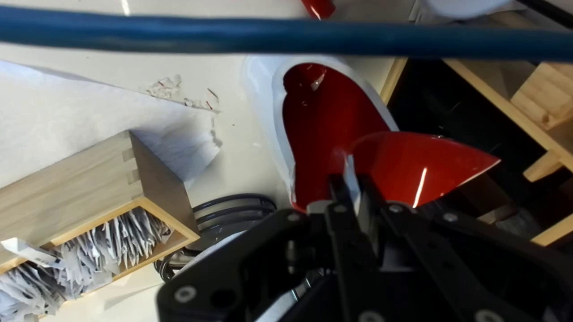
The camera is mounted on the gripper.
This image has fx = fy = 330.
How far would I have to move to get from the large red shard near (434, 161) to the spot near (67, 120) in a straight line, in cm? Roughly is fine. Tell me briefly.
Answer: Roughly 23 cm in a straight line.
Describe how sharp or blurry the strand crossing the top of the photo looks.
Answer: It looks soft and slightly out of focus.
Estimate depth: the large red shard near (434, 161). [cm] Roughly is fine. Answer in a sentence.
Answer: I'd say 17 cm.
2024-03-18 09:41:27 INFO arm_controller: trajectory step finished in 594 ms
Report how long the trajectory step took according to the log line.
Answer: 594 ms
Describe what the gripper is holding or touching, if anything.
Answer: The gripper appears to be holding a curved, glossy red piece.
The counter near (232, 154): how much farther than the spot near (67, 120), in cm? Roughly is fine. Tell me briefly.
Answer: 10 cm farther.
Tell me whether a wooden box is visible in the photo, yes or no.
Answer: Yes, it is.
